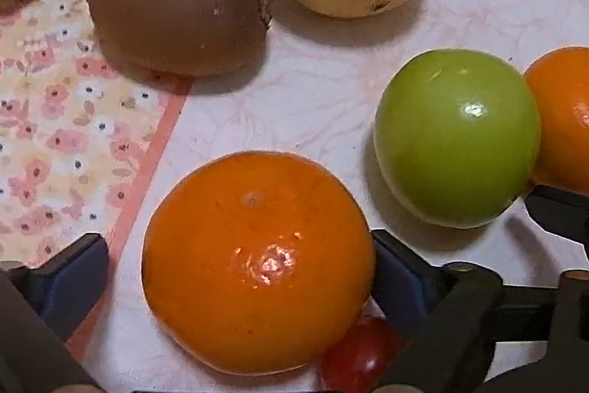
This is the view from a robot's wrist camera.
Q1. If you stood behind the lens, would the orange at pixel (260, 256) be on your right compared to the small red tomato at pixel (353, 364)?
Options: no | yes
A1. no

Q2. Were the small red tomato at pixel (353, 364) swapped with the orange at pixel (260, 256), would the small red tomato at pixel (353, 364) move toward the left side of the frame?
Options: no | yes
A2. yes

